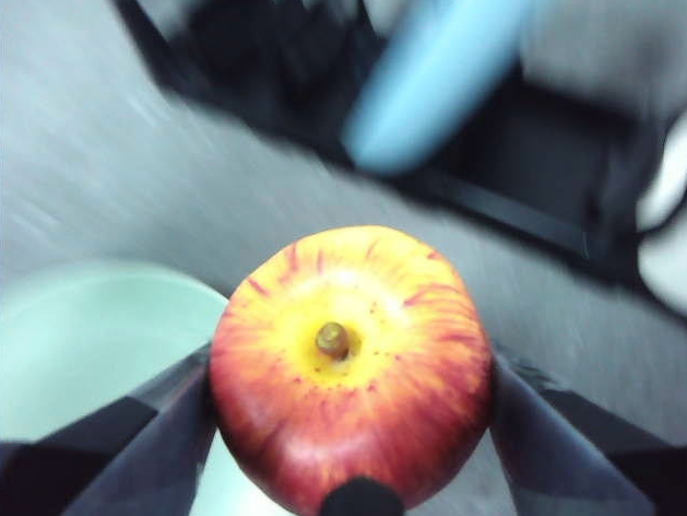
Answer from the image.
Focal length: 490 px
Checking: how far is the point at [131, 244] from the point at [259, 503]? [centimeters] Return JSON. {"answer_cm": 16.6}
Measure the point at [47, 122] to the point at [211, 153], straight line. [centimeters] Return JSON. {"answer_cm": 13.1}
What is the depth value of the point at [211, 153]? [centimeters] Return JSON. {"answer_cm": 32.6}
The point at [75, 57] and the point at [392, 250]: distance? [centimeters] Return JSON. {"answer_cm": 38.5}
